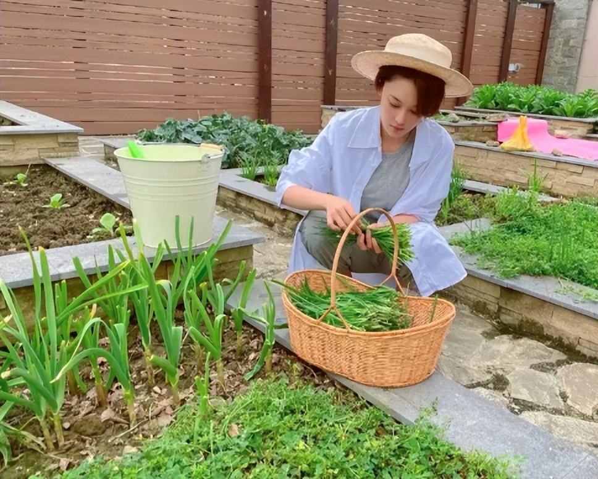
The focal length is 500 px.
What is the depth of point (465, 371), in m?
2.025
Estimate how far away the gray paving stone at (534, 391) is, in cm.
194.5
